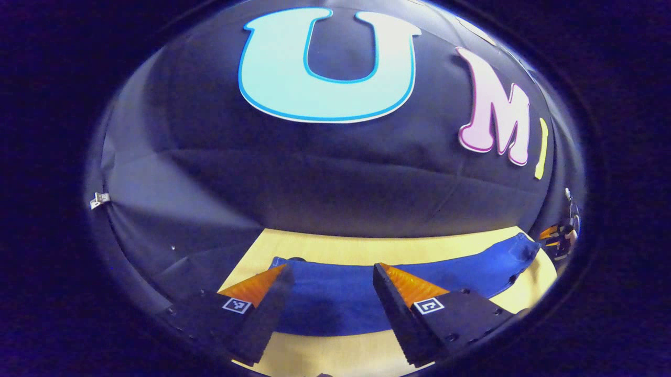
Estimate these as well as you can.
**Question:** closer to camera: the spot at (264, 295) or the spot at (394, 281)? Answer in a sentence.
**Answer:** Between the spot at (264, 295) and the spot at (394, 281), the lens is nearest to the spot at (264, 295).

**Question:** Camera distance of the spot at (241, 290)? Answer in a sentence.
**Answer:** Relative to the camera, the spot at (241, 290) sits at a depth of 82 millimeters.

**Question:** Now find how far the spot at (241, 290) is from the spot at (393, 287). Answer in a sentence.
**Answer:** The estimated distance from the spot at (241, 290) to the spot at (393, 287) is 108 millimeters.

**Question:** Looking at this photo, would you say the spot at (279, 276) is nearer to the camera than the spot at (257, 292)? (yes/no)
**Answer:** no

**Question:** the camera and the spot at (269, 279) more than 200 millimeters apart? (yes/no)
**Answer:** no

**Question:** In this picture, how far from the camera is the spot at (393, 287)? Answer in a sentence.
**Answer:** From the lens, the spot at (393, 287) is about 98 millimeters away.

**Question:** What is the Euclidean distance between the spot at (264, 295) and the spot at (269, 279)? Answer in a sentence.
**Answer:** A straight line from the spot at (264, 295) to the spot at (269, 279) would be 24 millimeters long.

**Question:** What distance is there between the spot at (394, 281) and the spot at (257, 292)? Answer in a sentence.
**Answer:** Measured point to point, the spot at (394, 281) and the spot at (257, 292) are 101 millimeters apart.

